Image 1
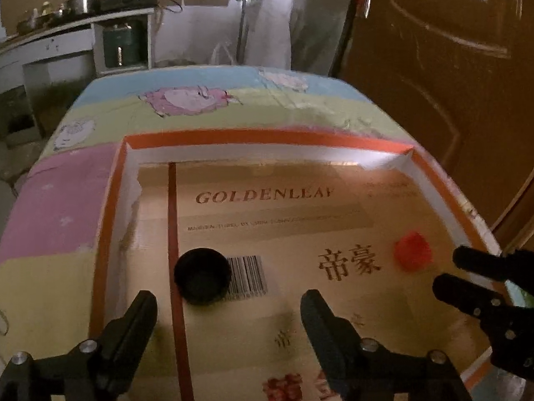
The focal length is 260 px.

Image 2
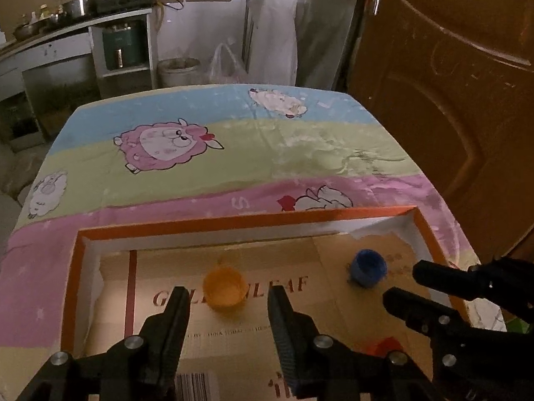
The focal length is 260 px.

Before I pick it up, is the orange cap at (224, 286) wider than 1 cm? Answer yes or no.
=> yes
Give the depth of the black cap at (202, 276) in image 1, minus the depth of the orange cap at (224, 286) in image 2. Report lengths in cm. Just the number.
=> -3.8
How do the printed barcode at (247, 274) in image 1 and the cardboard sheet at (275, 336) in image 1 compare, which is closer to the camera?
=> cardboard sheet
